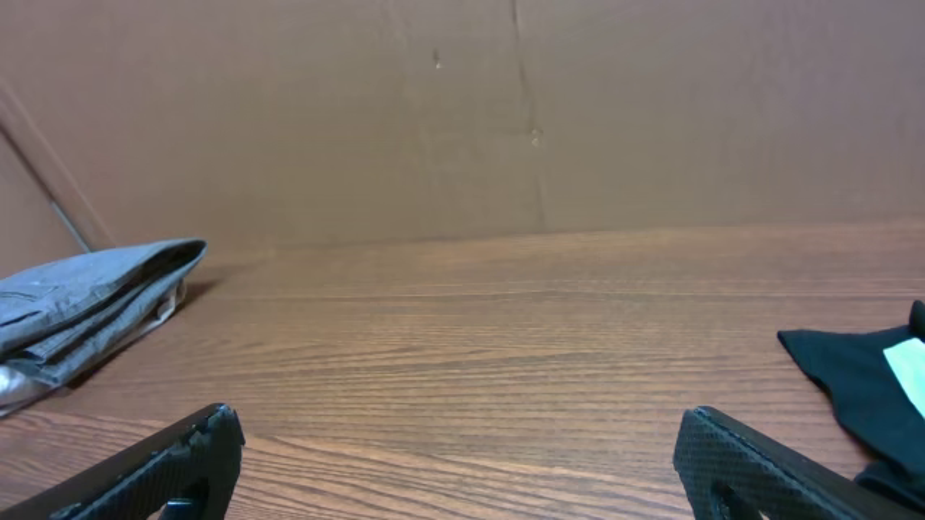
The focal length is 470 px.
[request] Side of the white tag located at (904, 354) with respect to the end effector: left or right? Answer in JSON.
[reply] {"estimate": "right"}
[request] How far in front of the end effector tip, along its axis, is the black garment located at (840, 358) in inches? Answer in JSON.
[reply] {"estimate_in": 7.8}
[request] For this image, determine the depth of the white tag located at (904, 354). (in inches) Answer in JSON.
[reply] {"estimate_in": 12.0}
